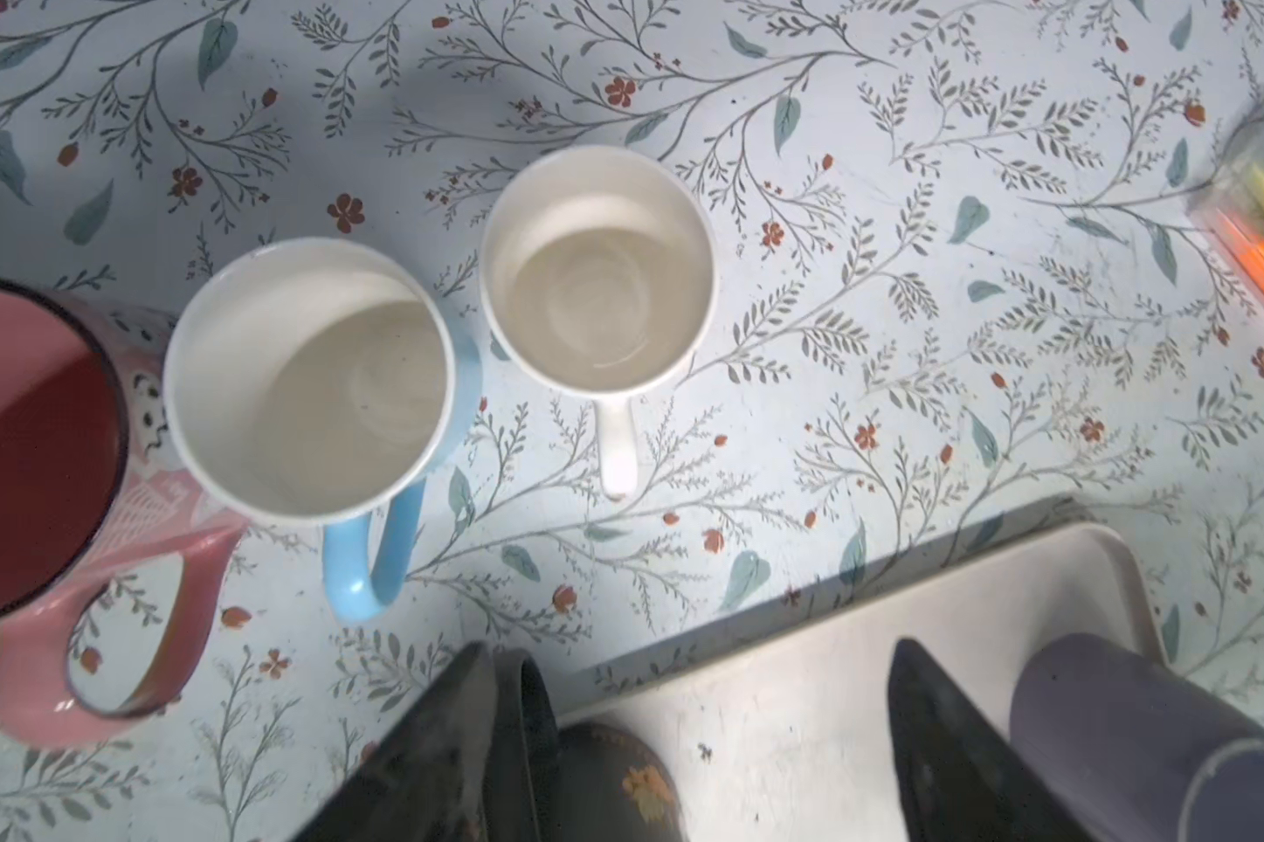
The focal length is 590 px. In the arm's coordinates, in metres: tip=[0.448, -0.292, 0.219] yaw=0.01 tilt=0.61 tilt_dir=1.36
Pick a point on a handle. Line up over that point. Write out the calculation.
Handle: pixel (359, 591)
Spot straight below the gripper: (619, 503)
Gap right in the image ≈ -0.088 m
Gap up in the image ≈ -0.012 m
Image right, in the arm's axes = (cos(yaw), sin(yaw)) = (cos(0.01), sin(0.01)) = (1.000, 0.010)
Image up, in the arm's axes = (-sin(yaw), cos(yaw)) = (-0.010, 1.000)
Move = gap right × image right + gap up × image up = -0.088 × (1.000, 0.010) + (-0.012) × (-0.010, 1.000) = (-0.088, -0.013) m
Goal = tip + move = (0.448, -0.292) + (-0.088, -0.013) = (0.360, -0.305) m
Length of the move = √((-0.088)² + (-0.013)²) = 0.089 m
Already lined up (within 0.02 m)? 0.089 ≥ 0.02, so no
